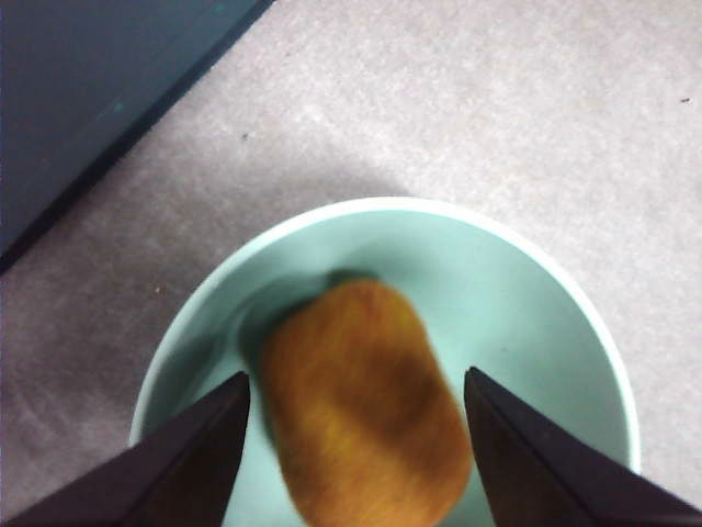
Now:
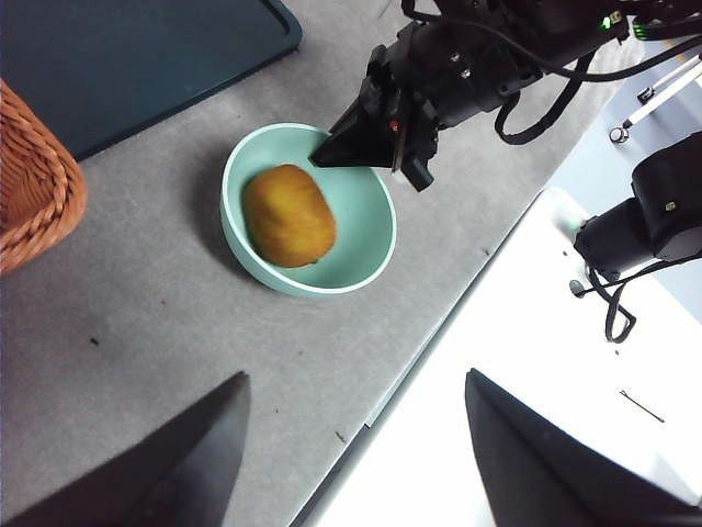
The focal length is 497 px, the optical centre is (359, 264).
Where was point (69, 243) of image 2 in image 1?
out of view
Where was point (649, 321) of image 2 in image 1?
out of view
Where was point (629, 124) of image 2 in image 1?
out of view
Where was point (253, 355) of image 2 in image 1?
out of view
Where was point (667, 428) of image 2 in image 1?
out of view
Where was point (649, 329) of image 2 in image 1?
out of view
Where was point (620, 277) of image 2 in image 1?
out of view
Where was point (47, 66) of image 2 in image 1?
out of view
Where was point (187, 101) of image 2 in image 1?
[119, 142]
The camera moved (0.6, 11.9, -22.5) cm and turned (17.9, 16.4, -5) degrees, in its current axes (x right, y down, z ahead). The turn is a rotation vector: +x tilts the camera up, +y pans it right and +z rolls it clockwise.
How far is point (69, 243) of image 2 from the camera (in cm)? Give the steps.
In image 1: out of view, so can't triangulate
Estimated depth ≈ 29.6 cm
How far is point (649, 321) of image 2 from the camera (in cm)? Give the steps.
In image 1: out of view, so can't triangulate
Estimated depth ≈ 52.3 cm
